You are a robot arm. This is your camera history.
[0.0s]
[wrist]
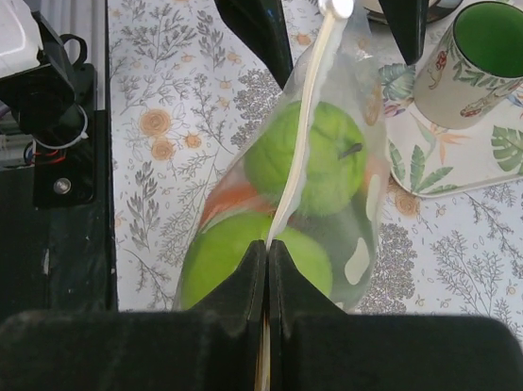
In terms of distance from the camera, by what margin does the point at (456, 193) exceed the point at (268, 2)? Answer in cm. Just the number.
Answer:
24.8
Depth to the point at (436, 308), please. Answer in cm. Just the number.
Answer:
40.5
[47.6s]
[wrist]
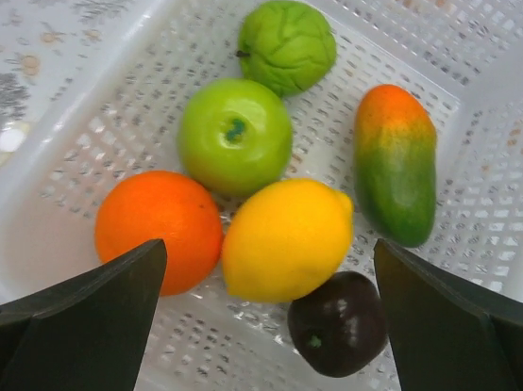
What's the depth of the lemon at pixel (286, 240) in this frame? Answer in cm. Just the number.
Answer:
19.0
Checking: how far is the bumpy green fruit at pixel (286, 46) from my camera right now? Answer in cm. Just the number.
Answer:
24.7
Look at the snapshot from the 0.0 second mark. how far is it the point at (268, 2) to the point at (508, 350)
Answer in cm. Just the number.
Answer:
21.3
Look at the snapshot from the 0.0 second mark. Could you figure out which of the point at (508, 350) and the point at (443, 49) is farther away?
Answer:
point at (443, 49)
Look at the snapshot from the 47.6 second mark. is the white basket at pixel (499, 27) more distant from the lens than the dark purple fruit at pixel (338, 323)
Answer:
Yes
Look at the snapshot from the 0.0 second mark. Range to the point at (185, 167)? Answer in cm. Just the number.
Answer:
45.8
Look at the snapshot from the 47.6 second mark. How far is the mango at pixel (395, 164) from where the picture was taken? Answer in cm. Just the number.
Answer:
24.3
